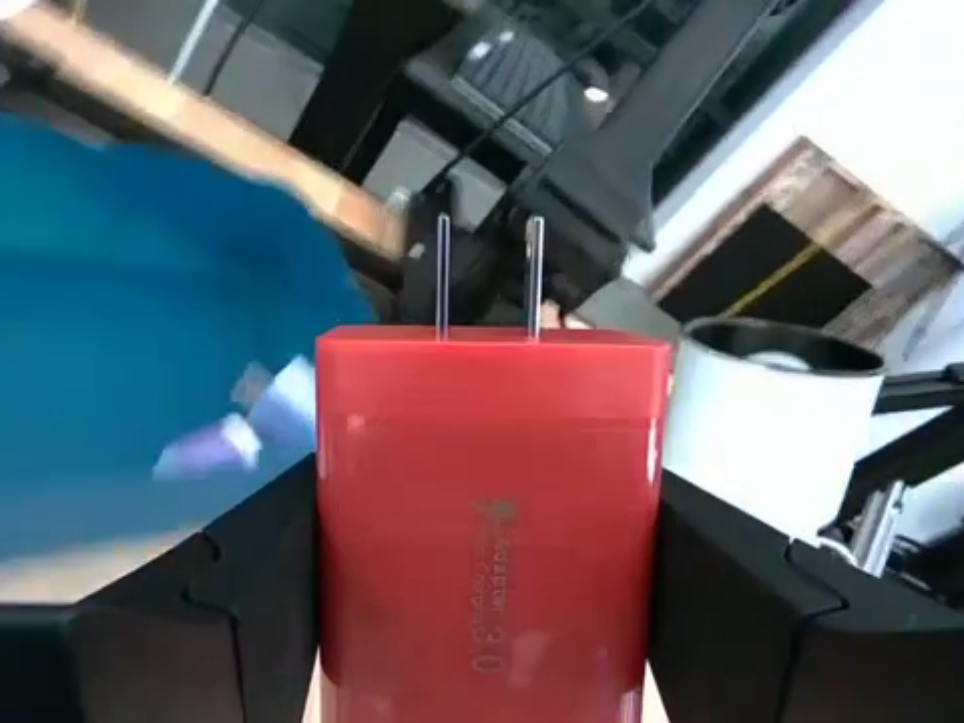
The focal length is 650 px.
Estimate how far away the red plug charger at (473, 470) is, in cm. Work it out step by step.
Real span ≈ 4.7 cm
Edge pixels: (320, 470), (659, 470)
Span in pixels = 659 - 320 = 339 px
Distance from the camera = focal length · real span / span in pixels = 650 · 4.7 / 339 = 9.0 cm
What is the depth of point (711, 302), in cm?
342.3
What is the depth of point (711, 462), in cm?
37.5
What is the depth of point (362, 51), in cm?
72.2
